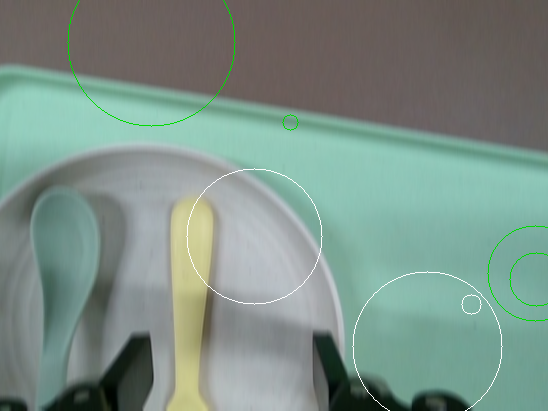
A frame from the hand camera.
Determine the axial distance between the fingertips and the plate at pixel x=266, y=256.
52 millimetres.

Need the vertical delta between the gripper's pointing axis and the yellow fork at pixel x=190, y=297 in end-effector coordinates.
7 millimetres up.

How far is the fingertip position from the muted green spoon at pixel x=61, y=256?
104 millimetres.

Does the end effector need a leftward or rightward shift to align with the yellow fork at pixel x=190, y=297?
Left.

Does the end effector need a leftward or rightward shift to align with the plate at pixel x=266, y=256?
Right.

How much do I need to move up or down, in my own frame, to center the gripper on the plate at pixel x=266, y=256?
27 millimetres up.

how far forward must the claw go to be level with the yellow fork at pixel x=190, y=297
44 millimetres.

